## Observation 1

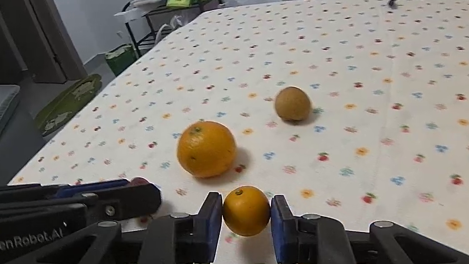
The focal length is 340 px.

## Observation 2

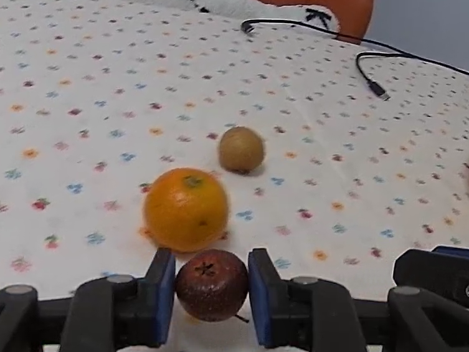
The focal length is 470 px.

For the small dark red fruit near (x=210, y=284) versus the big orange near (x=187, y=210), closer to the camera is the small dark red fruit.
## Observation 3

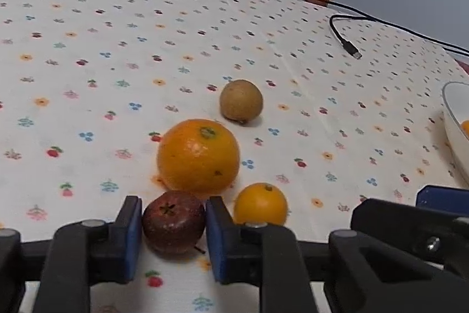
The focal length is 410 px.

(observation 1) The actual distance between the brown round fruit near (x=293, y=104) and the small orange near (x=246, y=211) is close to 12.9 centimeters.
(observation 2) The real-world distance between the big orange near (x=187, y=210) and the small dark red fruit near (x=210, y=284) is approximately 6.1 centimeters.
